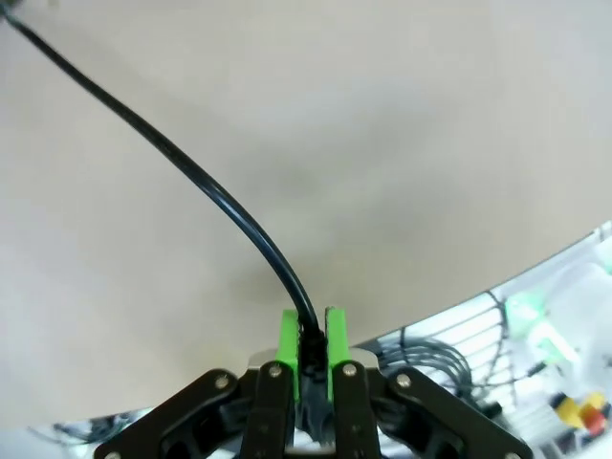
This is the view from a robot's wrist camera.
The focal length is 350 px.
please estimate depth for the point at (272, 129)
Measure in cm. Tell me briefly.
Depth: 21.1 centimetres.
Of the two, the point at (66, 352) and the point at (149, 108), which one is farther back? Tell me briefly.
Looks like the point at (66, 352).
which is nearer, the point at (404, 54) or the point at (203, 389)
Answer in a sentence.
The point at (203, 389) is nearer.
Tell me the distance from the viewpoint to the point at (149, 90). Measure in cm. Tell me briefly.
About 20.3 centimetres.
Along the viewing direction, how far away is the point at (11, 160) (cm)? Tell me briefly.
Close to 21.5 centimetres.
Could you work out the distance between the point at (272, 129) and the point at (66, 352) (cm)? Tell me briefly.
Looks like 28.1 centimetres.
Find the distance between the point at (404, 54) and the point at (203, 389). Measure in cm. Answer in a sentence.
The distance is about 21.3 centimetres.
